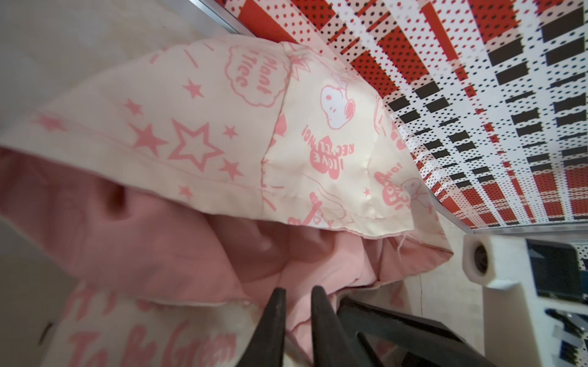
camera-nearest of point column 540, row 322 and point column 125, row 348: point column 125, row 348
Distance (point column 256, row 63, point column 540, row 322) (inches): 9
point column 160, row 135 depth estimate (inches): 4
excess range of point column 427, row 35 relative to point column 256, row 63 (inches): 3
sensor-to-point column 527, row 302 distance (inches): 5
